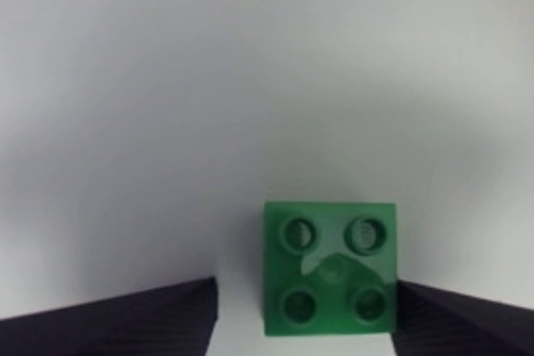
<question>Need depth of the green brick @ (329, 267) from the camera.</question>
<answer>4.0in or so.</answer>
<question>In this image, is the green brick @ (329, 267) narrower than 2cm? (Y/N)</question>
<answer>N</answer>
